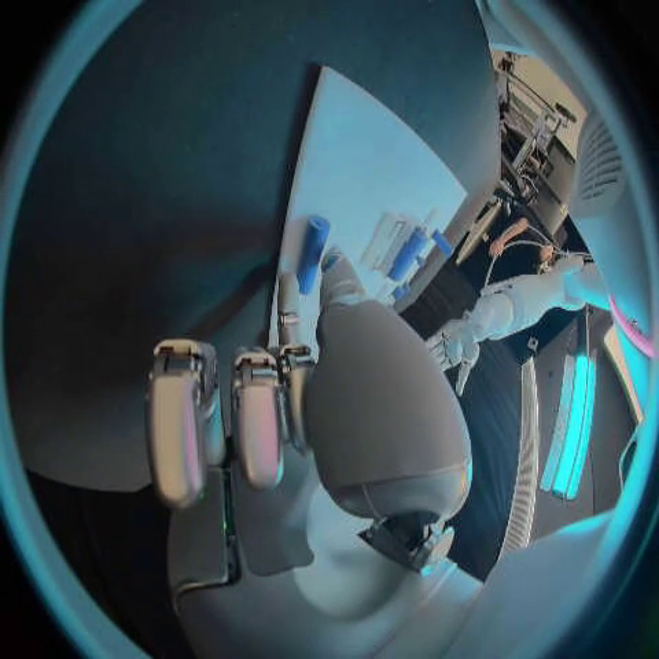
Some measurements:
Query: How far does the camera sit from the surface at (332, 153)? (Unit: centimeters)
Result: 9.1 cm.
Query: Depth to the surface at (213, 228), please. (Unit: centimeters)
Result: 8.1 cm.
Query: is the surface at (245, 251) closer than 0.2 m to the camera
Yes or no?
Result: Yes.
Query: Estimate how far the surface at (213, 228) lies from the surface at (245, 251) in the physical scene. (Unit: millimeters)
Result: 26 mm.
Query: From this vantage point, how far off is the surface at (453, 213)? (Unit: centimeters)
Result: 29.8 cm.
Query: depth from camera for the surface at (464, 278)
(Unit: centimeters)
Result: 171.0 cm.
